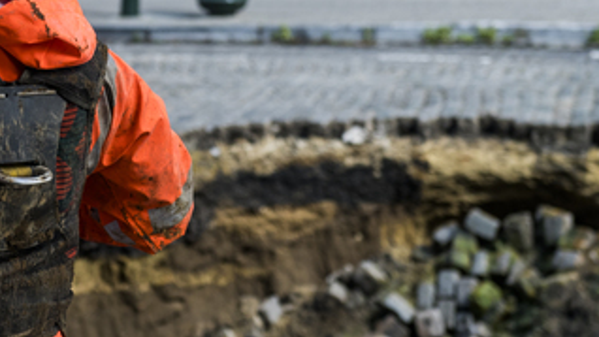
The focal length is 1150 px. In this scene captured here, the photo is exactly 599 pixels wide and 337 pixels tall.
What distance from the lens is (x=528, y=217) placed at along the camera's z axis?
6.81 meters

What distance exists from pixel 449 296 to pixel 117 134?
458cm

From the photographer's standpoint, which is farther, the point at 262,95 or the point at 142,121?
the point at 262,95

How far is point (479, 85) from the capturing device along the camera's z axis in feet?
27.4

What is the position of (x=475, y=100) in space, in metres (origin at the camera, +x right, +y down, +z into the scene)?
(1.18, -0.46, 7.76)

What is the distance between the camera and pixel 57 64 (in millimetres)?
1999

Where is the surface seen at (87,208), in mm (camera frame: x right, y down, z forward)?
(-453, 84, 2461)

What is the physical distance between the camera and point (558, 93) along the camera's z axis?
809cm

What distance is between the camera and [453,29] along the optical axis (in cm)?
1083

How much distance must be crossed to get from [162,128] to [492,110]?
5381mm

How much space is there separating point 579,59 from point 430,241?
344 centimetres

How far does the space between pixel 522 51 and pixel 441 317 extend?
4432 millimetres

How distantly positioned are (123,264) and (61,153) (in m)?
4.32

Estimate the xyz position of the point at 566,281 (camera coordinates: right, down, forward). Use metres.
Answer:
(1.46, 0.62, 6.44)

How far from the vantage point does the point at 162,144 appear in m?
2.31

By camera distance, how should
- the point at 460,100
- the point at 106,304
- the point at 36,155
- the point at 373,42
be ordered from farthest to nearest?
the point at 373,42, the point at 460,100, the point at 106,304, the point at 36,155

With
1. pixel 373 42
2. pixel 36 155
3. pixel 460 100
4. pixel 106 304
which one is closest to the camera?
pixel 36 155

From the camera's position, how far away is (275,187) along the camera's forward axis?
6882 mm

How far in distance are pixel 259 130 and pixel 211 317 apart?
1.15 metres

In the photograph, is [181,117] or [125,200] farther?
[181,117]

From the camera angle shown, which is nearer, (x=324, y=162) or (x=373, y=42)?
(x=324, y=162)

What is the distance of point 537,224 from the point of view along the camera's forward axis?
6.84 m

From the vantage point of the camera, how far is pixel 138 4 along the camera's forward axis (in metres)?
11.6
